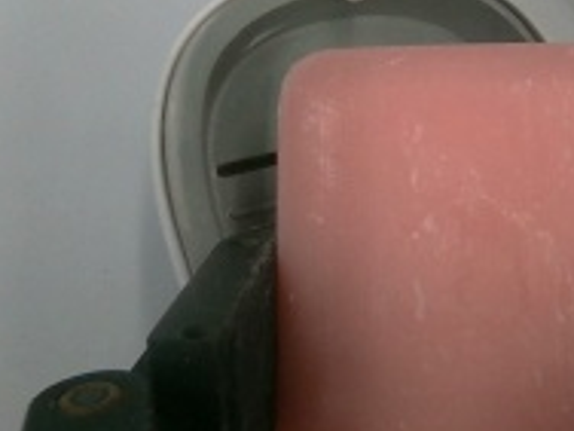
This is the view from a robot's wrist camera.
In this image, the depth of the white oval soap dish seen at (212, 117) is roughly 108 mm.
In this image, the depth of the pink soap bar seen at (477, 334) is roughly 71 mm.
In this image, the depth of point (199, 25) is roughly 109 mm.
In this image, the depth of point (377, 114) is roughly 77 mm.
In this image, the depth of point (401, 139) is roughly 75 mm.
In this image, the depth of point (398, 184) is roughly 75 mm.
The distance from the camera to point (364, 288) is 75 mm.
